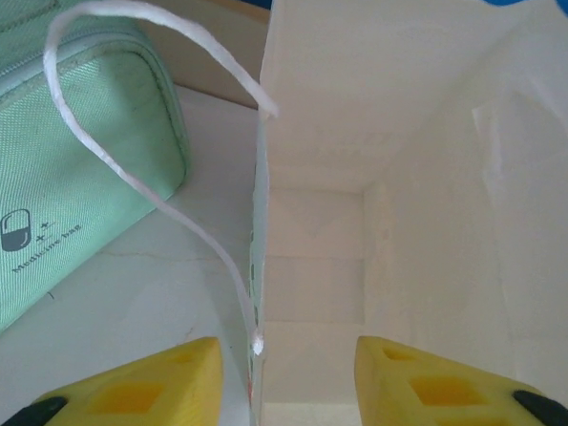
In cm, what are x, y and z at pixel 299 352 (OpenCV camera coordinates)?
(1.4, 13.3, 35.4)

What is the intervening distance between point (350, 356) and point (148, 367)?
31.8 centimetres

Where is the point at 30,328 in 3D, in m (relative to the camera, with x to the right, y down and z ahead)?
(-0.227, 0.103, 0.330)

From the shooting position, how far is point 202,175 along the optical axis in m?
0.390

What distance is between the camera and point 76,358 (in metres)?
0.328

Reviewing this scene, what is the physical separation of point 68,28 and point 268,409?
0.320 m

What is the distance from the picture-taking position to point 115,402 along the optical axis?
0.223 ft

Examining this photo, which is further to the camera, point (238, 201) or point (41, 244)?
point (238, 201)

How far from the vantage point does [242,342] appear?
350mm

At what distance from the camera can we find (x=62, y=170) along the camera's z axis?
8.61 inches

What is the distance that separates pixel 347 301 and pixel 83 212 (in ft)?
0.818

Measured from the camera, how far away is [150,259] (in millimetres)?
360

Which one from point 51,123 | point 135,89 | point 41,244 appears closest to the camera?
point 51,123

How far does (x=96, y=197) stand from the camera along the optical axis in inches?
10.49

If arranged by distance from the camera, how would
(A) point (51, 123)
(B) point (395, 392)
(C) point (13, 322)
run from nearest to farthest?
(B) point (395, 392)
(A) point (51, 123)
(C) point (13, 322)

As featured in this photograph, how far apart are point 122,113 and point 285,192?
206 mm

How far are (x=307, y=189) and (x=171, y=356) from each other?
0.327 metres

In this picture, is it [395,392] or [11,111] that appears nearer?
[395,392]

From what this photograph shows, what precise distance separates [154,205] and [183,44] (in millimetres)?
157

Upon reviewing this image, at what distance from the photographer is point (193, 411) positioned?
0.068 m

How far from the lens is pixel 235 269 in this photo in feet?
1.197

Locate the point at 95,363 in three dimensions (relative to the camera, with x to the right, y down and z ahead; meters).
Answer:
(-0.167, 0.134, 0.329)

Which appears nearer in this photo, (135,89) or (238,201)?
(135,89)
